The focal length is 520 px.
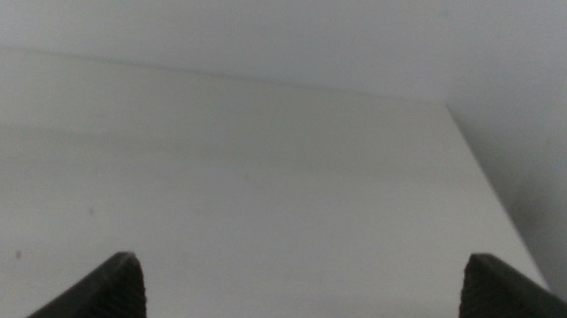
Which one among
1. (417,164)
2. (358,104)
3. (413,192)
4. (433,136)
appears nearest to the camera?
(413,192)

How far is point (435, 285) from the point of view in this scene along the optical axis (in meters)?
0.38

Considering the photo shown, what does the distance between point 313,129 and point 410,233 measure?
0.570 ft

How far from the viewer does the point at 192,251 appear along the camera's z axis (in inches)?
14.52

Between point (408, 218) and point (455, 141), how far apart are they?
0.574ft

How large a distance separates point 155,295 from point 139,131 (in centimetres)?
21.5

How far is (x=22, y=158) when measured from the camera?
0.44 m

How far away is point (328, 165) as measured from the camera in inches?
19.55

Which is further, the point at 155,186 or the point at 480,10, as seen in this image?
the point at 480,10

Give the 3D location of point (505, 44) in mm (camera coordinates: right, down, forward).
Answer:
(259, -134, 617)

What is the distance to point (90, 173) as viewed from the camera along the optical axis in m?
0.43

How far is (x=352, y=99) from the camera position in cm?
63.5

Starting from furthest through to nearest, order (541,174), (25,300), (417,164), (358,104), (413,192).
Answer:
(541,174) > (358,104) > (417,164) > (413,192) > (25,300)

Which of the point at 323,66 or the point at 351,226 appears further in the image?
the point at 323,66

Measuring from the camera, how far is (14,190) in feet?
1.31

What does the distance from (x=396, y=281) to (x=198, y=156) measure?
21.2cm

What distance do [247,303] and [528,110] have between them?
1.597 feet

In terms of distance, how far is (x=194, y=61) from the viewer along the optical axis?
0.63m

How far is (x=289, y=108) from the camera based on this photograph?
58.9 cm

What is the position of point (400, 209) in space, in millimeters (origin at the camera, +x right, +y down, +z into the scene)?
(100, 43, 450)

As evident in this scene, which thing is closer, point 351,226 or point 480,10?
point 351,226

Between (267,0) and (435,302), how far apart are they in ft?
1.25

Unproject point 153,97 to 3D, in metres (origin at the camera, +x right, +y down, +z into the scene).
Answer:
(-0.144, -0.068, 0.570)
